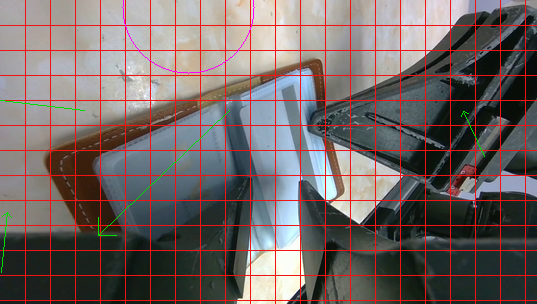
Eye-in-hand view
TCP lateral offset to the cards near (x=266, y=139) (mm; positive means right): -4
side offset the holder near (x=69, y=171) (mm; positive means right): -70
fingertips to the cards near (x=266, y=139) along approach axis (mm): 22
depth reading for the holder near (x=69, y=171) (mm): 94
